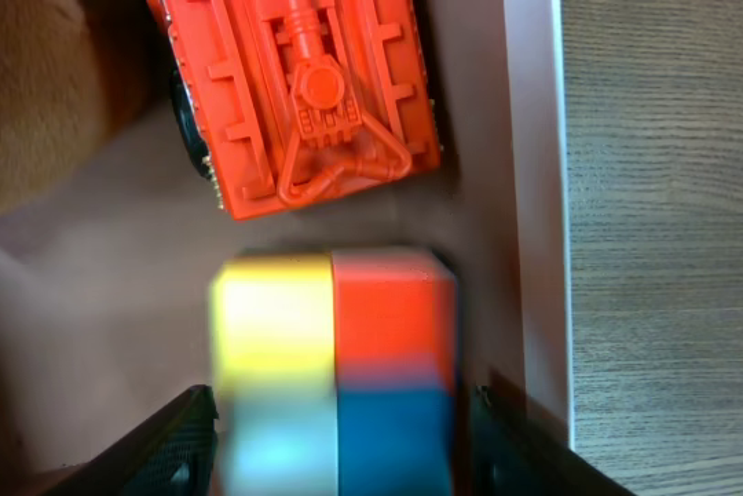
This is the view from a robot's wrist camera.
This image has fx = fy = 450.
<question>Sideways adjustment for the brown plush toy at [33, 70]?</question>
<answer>left: 57mm</answer>
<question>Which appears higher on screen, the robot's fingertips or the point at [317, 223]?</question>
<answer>the point at [317, 223]</answer>
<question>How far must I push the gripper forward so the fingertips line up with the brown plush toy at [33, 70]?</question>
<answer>18mm</answer>
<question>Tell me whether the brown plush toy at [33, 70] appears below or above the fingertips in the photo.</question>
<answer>above</answer>
